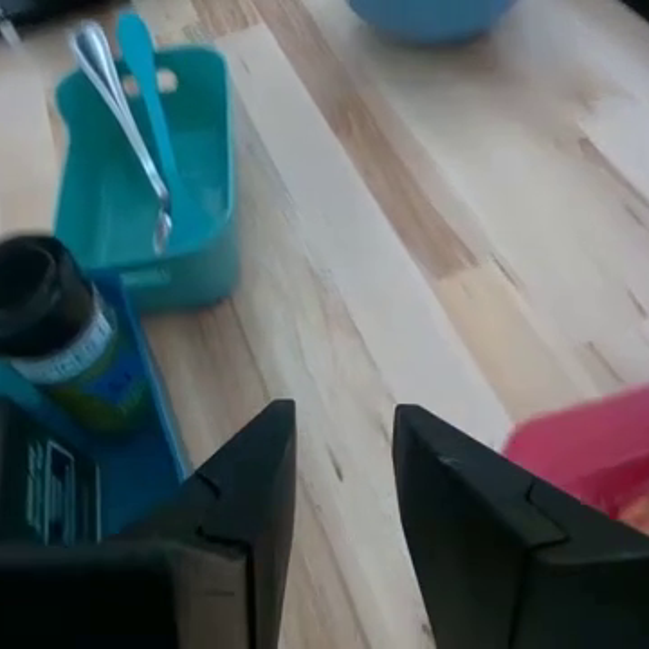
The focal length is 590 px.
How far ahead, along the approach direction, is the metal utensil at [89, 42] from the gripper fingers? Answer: 0.289 m
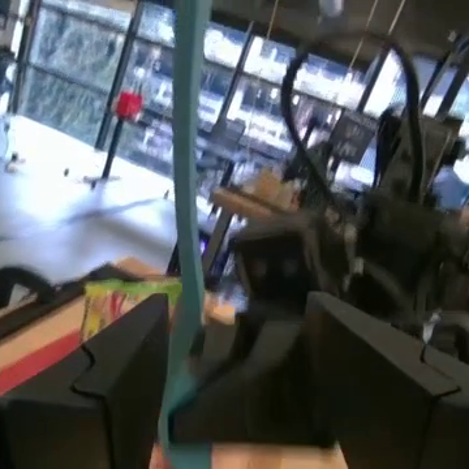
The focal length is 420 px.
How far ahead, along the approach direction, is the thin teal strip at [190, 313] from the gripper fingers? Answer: 0.013 m
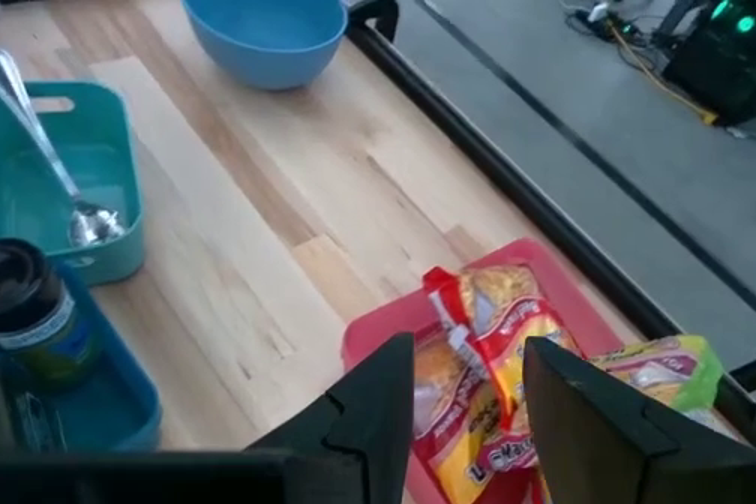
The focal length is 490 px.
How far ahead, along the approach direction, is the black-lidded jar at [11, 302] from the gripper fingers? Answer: 0.114 m
